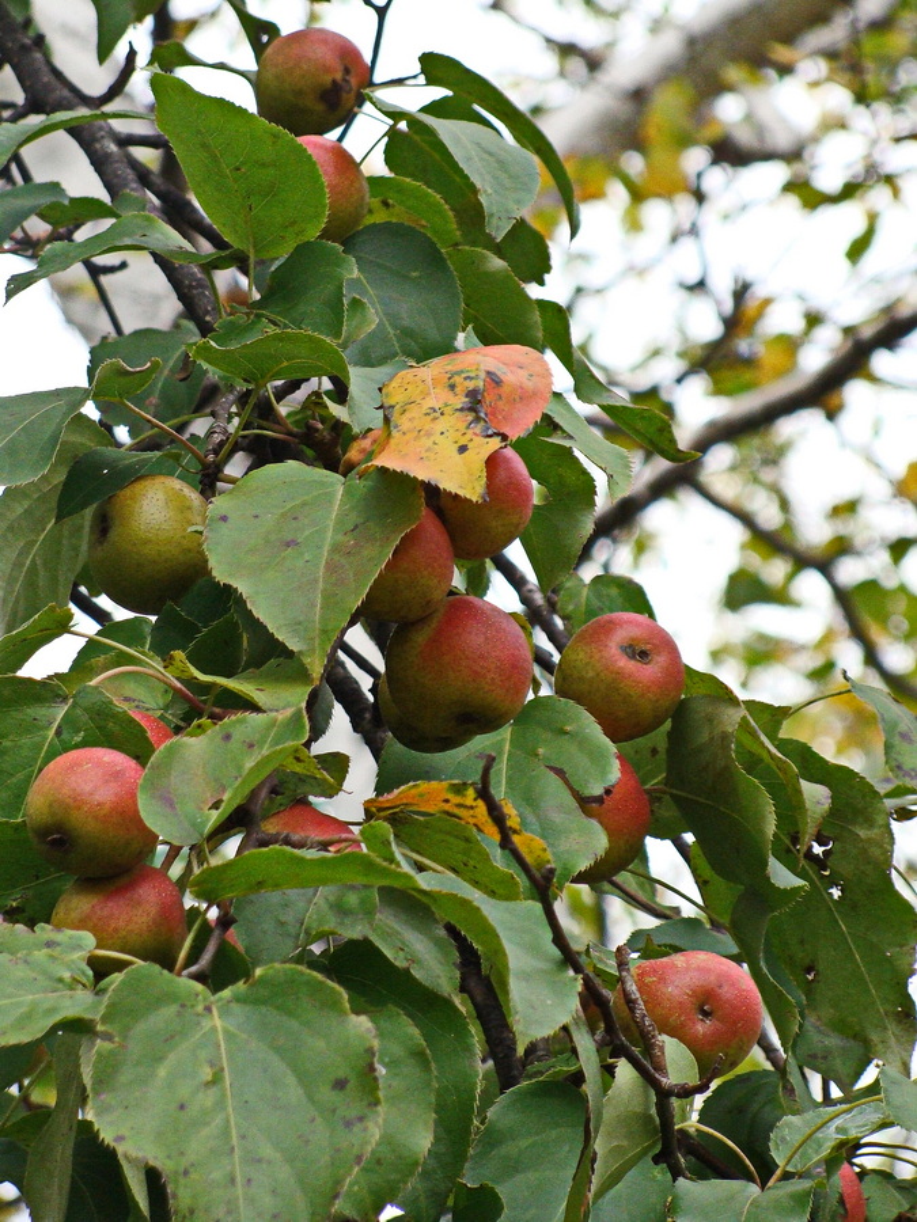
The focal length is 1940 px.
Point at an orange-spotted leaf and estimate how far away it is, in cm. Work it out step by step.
Location: (455, 808)
Opposite edges: (370, 799), (546, 846)
Size in the image = sqrt((546 - 370)^2 + (846 - 799)^2) = 182 px
Actual size: about 5.8 cm
Depth = focal length * actual size / size in the image = 1940 * 5.8 / 182 = 61.8 cm
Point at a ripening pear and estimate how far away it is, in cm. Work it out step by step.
Location: (459, 668)
Opposite edges: (390, 694), (527, 644)
Size in the image = sqrt((527 - 390)^2 + (694 - 644)^2) = 146 px
Actual size: about 4.9 cm
Depth = focal length * actual size / size in the image = 1940 * 4.9 / 146 = 65.1 cm
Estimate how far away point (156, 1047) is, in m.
0.514
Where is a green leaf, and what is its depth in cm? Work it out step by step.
Location: (529, 775)
Opposite edges: (387, 743), (602, 789)
Size in the image = sqrt((602 - 387)^2 + (789 - 743)^2) = 220 px
Actual size: about 7.7 cm
Depth = focal length * actual size / size in the image = 1940 * 7.7 / 220 = 67.9 cm
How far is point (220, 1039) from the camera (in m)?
0.519
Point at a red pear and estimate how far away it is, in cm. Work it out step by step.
Location: (697, 1006)
Opposite edges: (633, 978), (760, 1032)
Size in the image = sqrt((760 - 633)^2 + (1032 - 978)^2) = 138 px
Actual size: about 4.9 cm
Depth = focal length * actual size / size in the image = 1940 * 4.9 / 138 = 68.9 cm
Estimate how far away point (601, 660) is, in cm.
70.5
